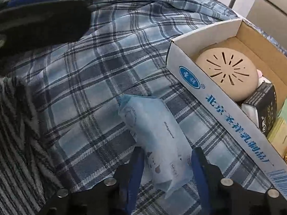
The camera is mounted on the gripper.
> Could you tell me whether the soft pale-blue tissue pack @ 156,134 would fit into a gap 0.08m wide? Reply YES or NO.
YES
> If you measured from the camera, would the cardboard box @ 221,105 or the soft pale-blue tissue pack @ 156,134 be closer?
soft pale-blue tissue pack
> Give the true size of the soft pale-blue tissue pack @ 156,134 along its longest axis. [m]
0.078
